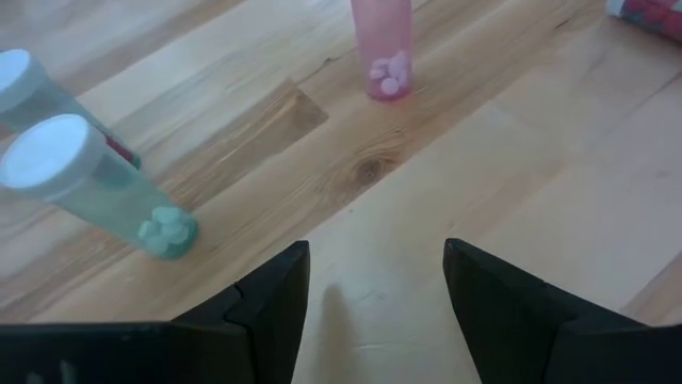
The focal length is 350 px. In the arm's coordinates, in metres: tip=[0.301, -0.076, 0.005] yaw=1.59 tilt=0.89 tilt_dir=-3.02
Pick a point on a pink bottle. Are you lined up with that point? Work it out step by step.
Pink bottle: pixel (383, 48)
Where the gripper would land if lowered vertically: (379, 273)
Offset right in the image ~ 0.008 m
Offset up in the image ~ 0.085 m
Image right, in the arm's axes = (cos(yaw), sin(yaw)) = (cos(1.59), sin(1.59)) = (-0.019, 1.000)
Image up, in the arm's axes = (-sin(yaw), cos(yaw)) = (-1.000, -0.019)
Move = offset right * image right + offset up * image up = 0.008 * (-0.019, 1.000) + 0.085 * (-1.000, -0.019) = (-0.085, 0.006) m
Target = tip + move = (0.301, -0.076) + (-0.085, 0.006) = (0.216, -0.070) m
Distance to move = sqrt((-0.085)**2 + 0.006**2) = 0.085 m
Lined up (within 0.02 m)? 0.085 >= 0.02, so no
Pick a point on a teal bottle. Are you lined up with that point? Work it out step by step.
Teal bottle: pixel (101, 187)
Where the gripper would land if lowered vertically: (379, 273)
Offset right in the image ~ -0.082 m
Offset up in the image ~ 0.016 m
Image right, in the arm's axes = (cos(yaw), sin(yaw)) = (cos(1.59), sin(1.59)) = (-0.019, 1.000)
Image up, in the arm's axes = (-sin(yaw), cos(yaw)) = (-1.000, -0.019)
Move = offset right * image right + offset up * image up = -0.082 * (-0.019, 1.000) + 0.016 * (-1.000, -0.019) = (-0.014, -0.082) m
Target = tip + move = (0.301, -0.076) + (-0.014, -0.082) = (0.287, -0.158) m
Distance to move = sqrt((-0.014)**2 + (-0.082)**2) = 0.083 m
Lined up (within 0.02 m)? 0.083 >= 0.02, so no
